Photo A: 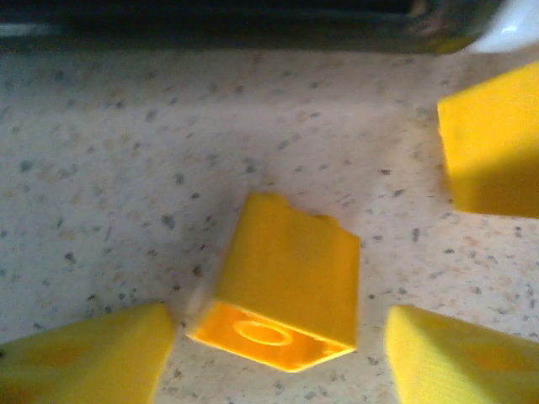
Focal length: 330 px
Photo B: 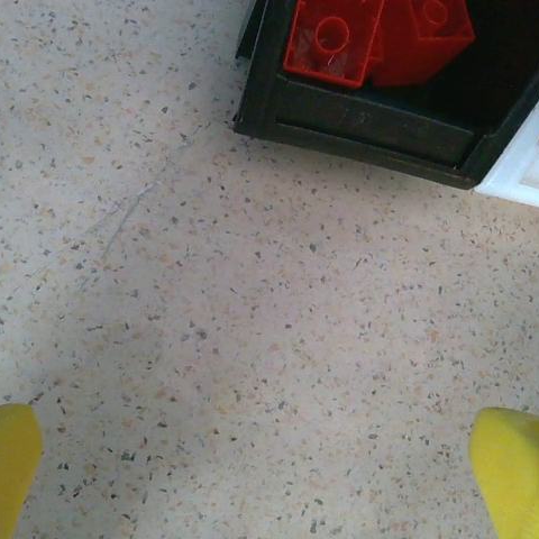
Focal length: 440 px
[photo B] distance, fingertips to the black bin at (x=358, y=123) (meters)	0.14
